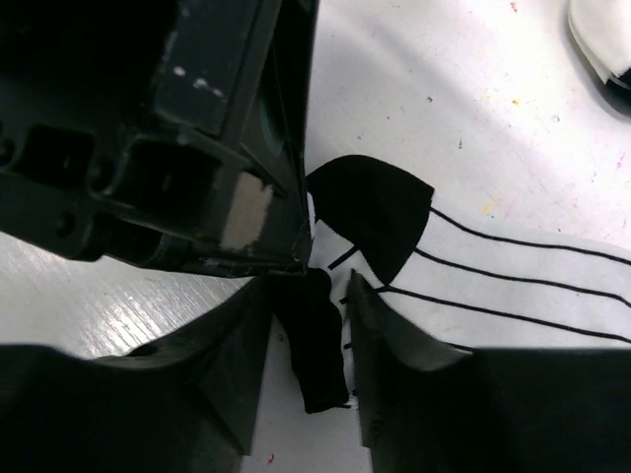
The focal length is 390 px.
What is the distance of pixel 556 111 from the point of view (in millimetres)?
188

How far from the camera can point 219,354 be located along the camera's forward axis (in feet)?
0.26

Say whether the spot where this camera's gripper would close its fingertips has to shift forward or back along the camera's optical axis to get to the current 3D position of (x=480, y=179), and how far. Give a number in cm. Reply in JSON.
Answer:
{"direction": "forward", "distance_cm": 2.5}

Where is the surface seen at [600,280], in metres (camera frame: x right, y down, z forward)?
(0.123, 0.020, 0.170)

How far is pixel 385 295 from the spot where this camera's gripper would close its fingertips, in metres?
0.03

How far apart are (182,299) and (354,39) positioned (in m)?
0.14

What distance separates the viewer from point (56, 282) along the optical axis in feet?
0.48

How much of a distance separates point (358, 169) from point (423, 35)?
0.08 metres

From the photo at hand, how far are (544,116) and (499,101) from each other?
2.4cm

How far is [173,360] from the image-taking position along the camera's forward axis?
0.07 meters

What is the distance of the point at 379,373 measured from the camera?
7.0 centimetres

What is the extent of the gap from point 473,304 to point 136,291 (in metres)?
0.14

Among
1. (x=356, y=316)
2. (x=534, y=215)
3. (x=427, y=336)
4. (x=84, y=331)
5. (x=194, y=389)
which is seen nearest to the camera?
(x=194, y=389)

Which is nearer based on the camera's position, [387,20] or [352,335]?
[352,335]

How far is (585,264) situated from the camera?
0.560ft

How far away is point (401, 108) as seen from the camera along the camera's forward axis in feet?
0.58

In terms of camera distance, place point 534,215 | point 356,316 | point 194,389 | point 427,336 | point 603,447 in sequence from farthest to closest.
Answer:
point 534,215 → point 356,316 → point 427,336 → point 194,389 → point 603,447

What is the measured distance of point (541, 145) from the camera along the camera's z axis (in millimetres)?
182

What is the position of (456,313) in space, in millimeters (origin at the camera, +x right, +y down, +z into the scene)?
(55, 33, 159)

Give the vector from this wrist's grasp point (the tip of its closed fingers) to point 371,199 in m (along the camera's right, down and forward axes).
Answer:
(0.025, -0.033, 0.012)

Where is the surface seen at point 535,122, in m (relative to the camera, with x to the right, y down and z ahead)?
(0.102, -0.054, 0.185)

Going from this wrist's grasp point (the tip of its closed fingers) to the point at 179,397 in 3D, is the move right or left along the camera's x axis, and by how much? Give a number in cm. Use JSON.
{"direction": "left", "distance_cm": 1.6}

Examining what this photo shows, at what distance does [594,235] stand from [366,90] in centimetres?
12.3

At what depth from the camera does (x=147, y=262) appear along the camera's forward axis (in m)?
0.06

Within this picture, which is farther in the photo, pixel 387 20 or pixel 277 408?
pixel 387 20

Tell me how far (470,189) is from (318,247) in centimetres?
7.4

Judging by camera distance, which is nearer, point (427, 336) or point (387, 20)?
point (427, 336)
